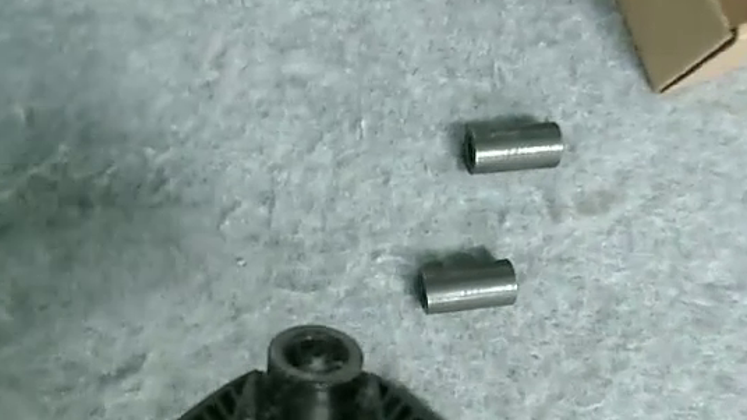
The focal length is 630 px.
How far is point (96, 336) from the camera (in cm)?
24.0
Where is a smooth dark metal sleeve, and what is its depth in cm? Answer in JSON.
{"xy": [535, 145], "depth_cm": 23.7}
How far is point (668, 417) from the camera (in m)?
0.241
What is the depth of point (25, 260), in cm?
24.3
